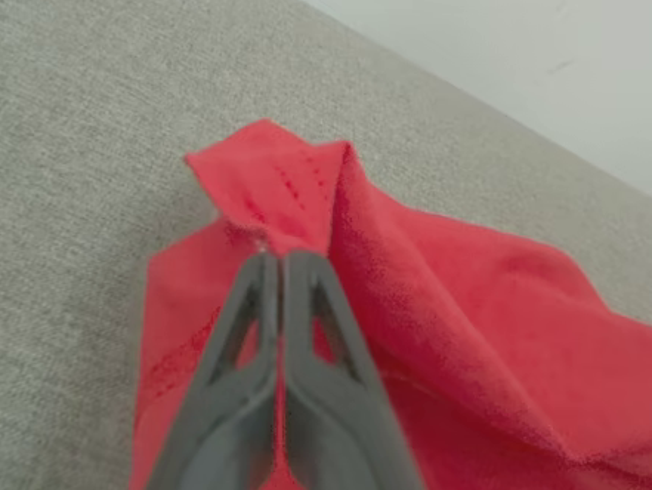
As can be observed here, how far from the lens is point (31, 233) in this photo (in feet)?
0.571

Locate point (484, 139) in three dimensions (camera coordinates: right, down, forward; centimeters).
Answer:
(7.7, -5.1, 35.8)

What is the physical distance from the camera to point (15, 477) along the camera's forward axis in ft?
0.450

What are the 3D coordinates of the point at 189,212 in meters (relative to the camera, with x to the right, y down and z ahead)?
(-0.039, -0.009, 0.205)

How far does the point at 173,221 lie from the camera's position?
0.656ft

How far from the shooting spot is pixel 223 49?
28.3 centimetres

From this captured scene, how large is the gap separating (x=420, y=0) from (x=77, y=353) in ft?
1.535

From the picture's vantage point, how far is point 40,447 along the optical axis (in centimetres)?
14.3

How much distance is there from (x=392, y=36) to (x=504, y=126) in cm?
21.2

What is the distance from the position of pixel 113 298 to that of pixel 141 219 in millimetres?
29

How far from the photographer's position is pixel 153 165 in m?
0.212

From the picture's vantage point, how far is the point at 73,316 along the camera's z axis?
16.5cm

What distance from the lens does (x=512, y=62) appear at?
0.585 m

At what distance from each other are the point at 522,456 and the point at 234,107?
149mm

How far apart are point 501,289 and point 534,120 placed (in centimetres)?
44.4

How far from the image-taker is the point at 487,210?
0.299 m

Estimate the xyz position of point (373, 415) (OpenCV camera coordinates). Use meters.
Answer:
(0.005, 0.018, 0.075)

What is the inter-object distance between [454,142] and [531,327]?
0.501 ft
